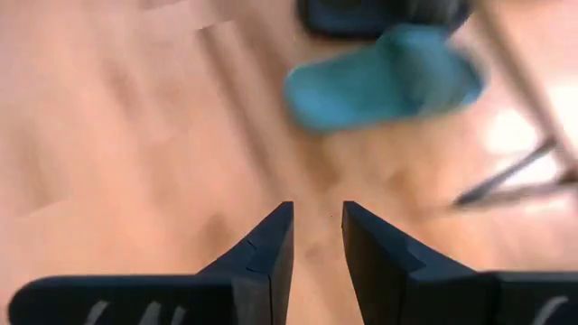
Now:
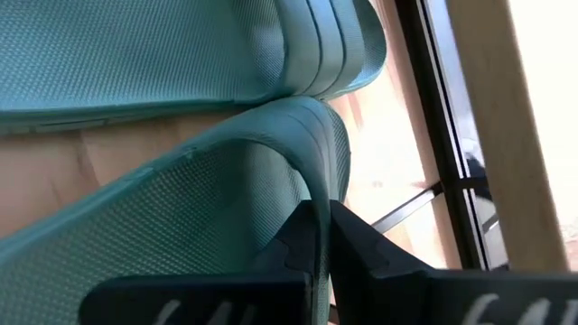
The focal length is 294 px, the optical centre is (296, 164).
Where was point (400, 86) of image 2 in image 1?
[499, 91]
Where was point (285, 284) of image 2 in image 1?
on the gripper
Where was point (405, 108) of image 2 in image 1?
[505, 103]
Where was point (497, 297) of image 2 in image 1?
on the gripper
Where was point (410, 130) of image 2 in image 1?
[512, 115]
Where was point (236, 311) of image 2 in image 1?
on the gripper
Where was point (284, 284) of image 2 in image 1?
on the gripper
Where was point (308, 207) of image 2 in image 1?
on the gripper
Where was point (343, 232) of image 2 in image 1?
on the gripper
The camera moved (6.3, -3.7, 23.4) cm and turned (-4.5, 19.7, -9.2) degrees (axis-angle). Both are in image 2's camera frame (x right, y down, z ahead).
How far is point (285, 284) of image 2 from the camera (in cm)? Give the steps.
Match in image 1: it moves with the camera, so can't triangulate
Estimated depth ≈ 3.5 cm
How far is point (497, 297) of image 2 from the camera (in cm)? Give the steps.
Match in image 1: it moves with the camera, so can't triangulate
Estimated depth ≈ 3.5 cm
